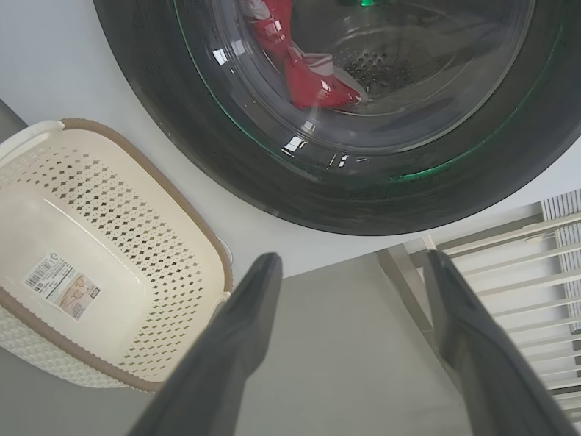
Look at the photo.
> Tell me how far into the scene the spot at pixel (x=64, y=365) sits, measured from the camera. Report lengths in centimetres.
39.9
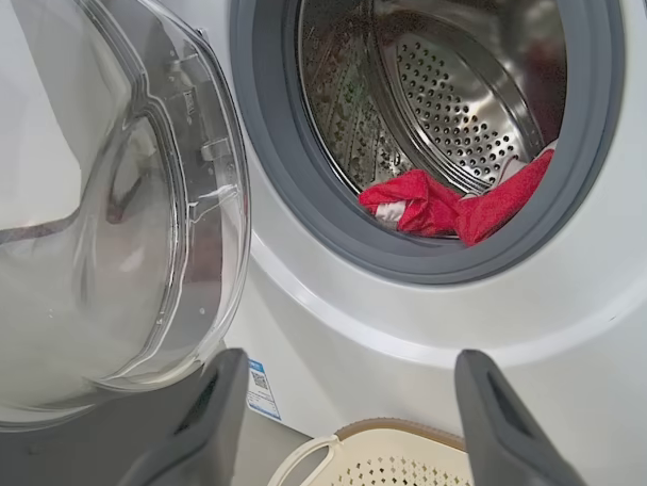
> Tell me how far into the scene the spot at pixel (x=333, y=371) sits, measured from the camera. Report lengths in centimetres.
60.1
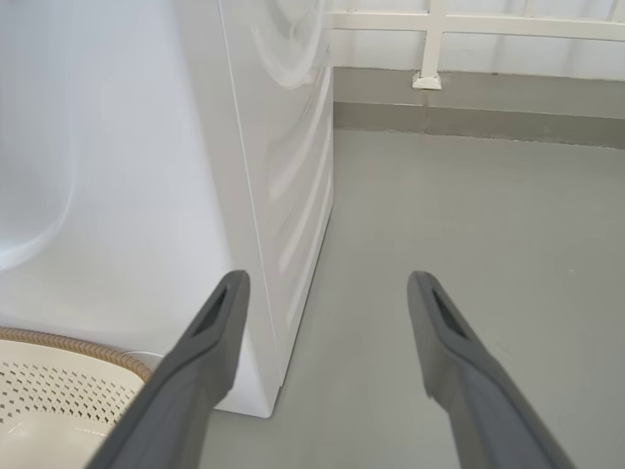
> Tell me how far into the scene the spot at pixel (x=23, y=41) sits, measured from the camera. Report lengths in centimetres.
22.9
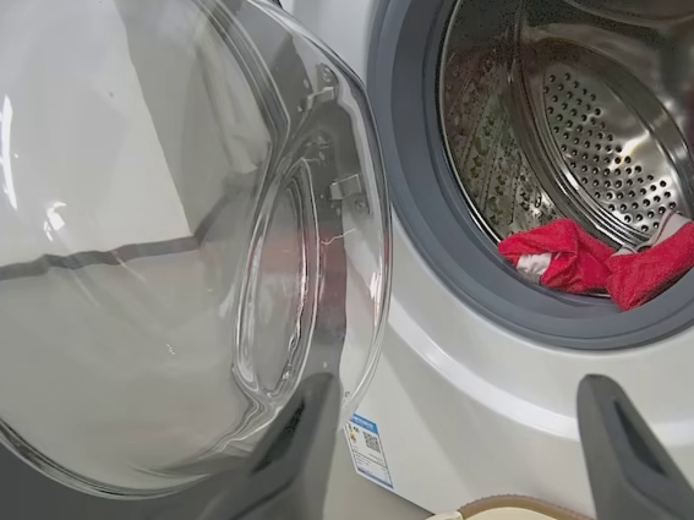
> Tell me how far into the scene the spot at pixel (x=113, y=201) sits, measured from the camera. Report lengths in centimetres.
29.3
